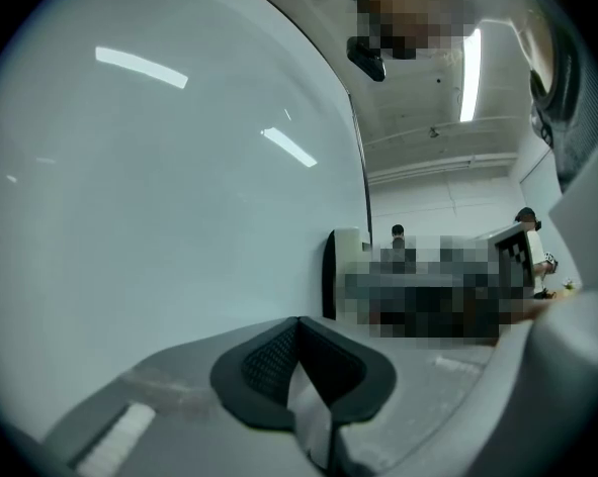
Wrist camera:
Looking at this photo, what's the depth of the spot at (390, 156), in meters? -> Roughly 2.453 m.
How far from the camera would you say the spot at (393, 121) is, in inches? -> Roughly 76.1 in.
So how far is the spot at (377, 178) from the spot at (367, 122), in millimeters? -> Roughly 1090 mm.
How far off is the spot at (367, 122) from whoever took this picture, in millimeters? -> Roughly 2092 mm.
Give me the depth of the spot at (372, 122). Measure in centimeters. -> Roughly 206.2 cm.
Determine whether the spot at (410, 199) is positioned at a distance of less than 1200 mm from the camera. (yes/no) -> No.
